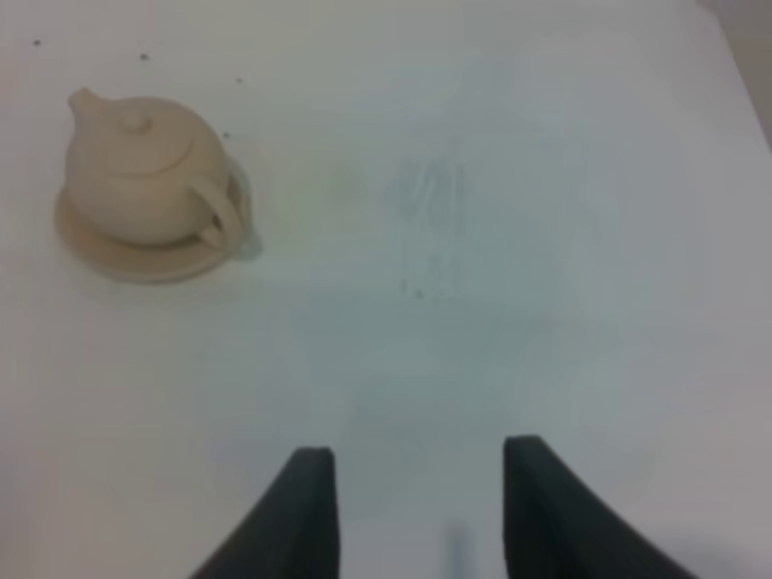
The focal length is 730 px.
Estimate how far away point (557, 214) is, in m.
0.509
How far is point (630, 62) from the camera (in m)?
0.633
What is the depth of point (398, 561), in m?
0.350
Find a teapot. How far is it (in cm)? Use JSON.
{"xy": [146, 169], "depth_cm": 39.9}
